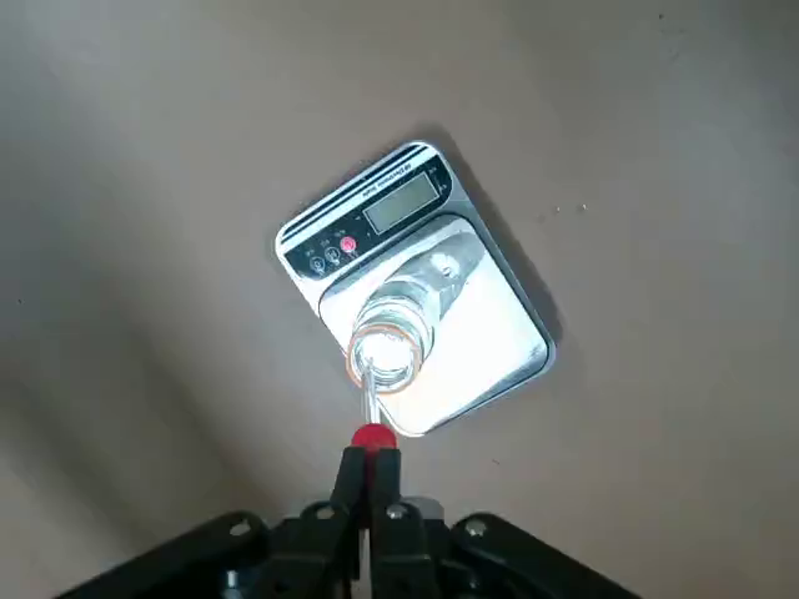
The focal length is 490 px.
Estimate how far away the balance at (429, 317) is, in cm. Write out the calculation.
Real span ≈ 20.3 cm
Endpoints: (347, 184), (483, 404)
Apparent span = √((483 - 347)² + (404 - 184)²) = 259 px
Distance = focal length × real span / apparent span = 490 × 20.3 / 259 = 38.4 cm
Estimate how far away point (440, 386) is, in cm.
38.2
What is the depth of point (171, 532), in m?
0.481
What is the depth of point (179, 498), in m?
0.469
